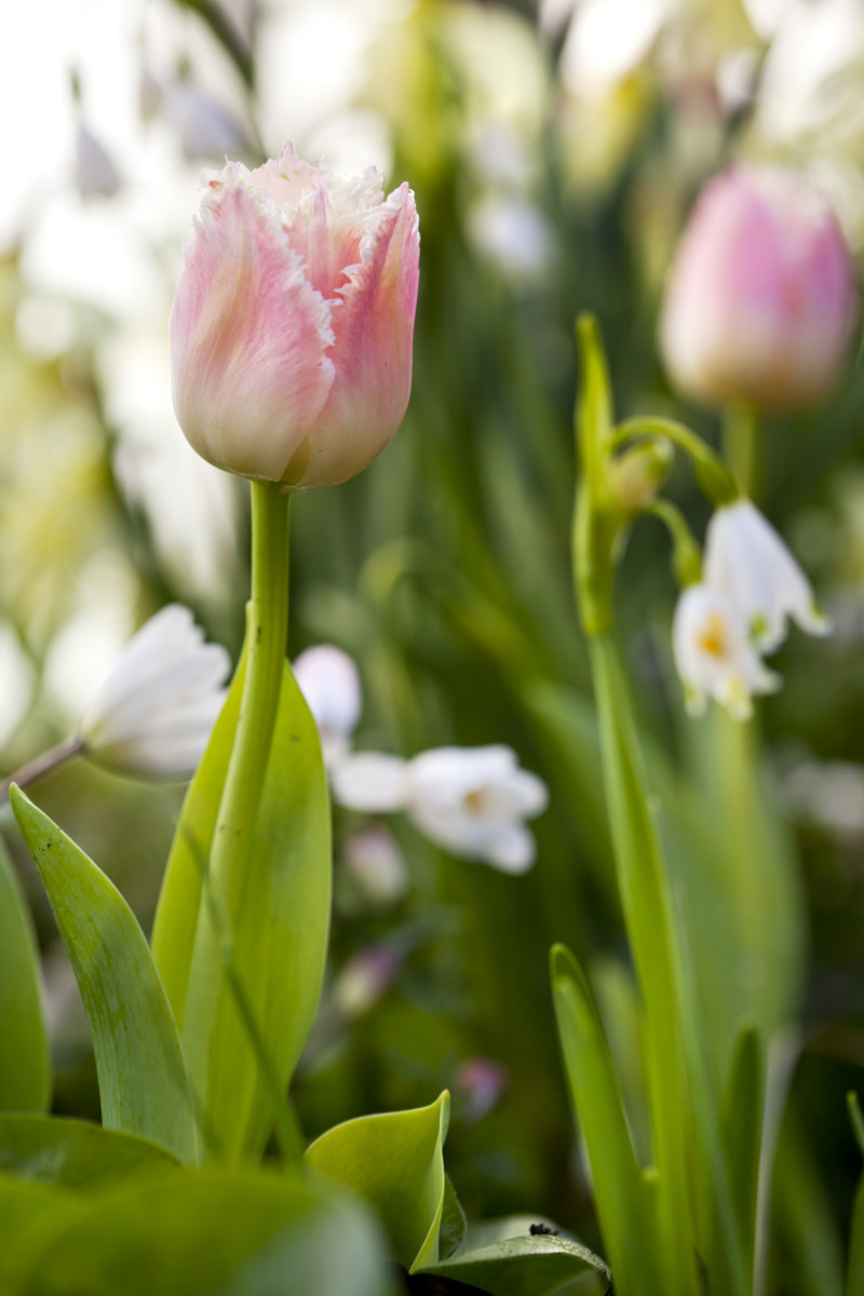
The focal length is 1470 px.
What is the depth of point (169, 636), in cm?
33.5
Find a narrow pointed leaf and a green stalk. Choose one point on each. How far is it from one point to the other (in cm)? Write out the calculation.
Narrow pointed leaf: at (115, 991), depth ≈ 27.6 cm
Green stalk: at (245, 760), depth ≈ 28.2 cm
Gap across the image ≈ 4.9 cm
Depth gap = 28.2 − 27.6 = 0.6 cm
Straight-line distance = √(gap across the image² + depth gap²) = √(4.9² + 0.6²) = 4.9 cm
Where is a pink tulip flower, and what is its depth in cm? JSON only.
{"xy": [296, 320], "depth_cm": 26.1}
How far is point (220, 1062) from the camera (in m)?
0.297
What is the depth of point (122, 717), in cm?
33.0
